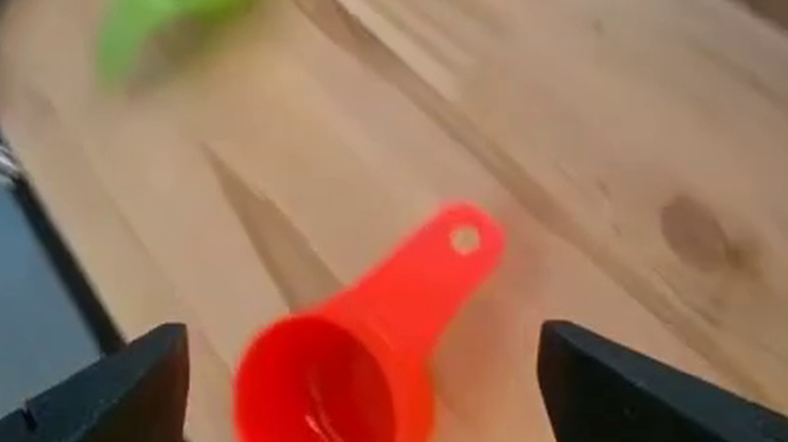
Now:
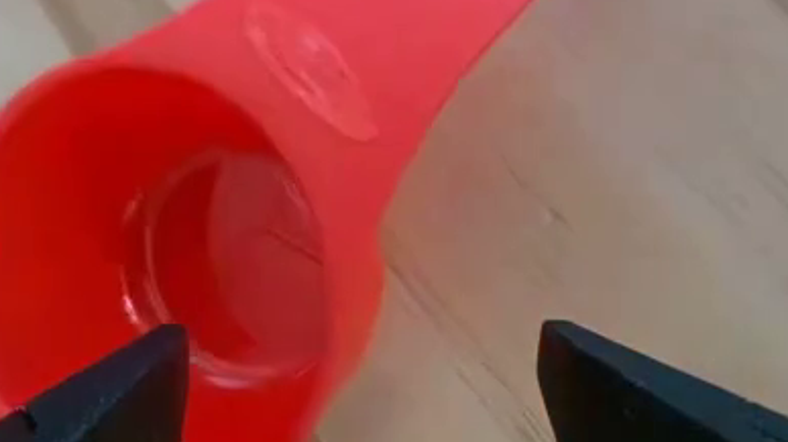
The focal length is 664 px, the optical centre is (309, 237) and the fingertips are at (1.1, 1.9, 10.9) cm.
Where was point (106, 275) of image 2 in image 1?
[298, 407]
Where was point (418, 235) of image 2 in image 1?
[457, 385]
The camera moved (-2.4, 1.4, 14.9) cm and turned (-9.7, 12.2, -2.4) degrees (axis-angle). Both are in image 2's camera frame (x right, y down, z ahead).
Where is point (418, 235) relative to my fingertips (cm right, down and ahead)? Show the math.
In image 1: (457, 385)
Lens distortion: small
Without the rotation = (457, 385) rotated by (9.7, -12.2, 2.4) degrees = (308, 271)
Parallax in x = 308 − 418 = -110 px
Pixels from centre = 308 − 309 = -1 px
Depth = (focal length × move right − pixels from centre × move ahead) / parallax = (664 × (-2.4) − (-1) × 14.9) / (-110) = (-1593.6 − (-14.9)) / (-110) = -1578.7 / (-110) = 14.4 cm
Right of the camera = (x − centre x) × depth / focal length = (418 − 309) × 14.4 / 664 = 2.4 cm
Down from the camera = (y − centre y) × depth / focal length = (235 − 237) × 14.4 / 664 = 0.0 cm
From the fingertips = (right, down, depth) − fingertips = (2.4, 0.0, 14.4) − (1.1, 1.9, 10.9) = (1.3, -1.9, 3.5) cm
Between the fingers? no
